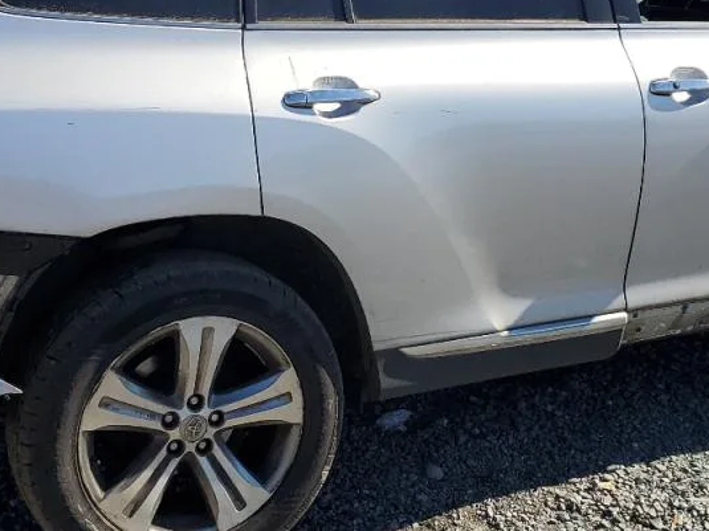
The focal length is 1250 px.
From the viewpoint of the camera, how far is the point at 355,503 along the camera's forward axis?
147 inches

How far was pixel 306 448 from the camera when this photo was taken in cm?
332

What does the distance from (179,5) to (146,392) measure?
970 mm

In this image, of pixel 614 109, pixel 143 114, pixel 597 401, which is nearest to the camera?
pixel 143 114

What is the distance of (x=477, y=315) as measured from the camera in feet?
11.5

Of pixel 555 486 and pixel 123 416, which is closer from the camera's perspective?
pixel 123 416

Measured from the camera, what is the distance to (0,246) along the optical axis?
288 cm

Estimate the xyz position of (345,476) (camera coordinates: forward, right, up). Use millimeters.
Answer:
(3899, -28, -645)

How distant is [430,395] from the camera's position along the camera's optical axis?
450 cm

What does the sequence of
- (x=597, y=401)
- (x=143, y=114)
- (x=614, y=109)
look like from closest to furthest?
(x=143, y=114) < (x=614, y=109) < (x=597, y=401)

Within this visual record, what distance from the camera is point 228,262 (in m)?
3.13

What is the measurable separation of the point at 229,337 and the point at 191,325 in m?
0.11

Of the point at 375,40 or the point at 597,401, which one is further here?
the point at 597,401

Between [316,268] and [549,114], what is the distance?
77 cm

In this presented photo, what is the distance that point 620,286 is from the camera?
12.1 feet

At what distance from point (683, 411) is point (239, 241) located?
1.85 metres

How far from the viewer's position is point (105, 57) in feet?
9.74

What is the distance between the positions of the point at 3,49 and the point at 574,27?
1.61m

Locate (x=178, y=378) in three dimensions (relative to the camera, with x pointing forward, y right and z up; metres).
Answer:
(3.13, -0.44, -0.28)

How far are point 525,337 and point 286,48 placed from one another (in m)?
1.08

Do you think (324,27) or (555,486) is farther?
(555,486)

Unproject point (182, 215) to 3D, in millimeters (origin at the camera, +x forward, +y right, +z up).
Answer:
(2999, -412, 122)

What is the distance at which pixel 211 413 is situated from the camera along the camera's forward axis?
3183 mm
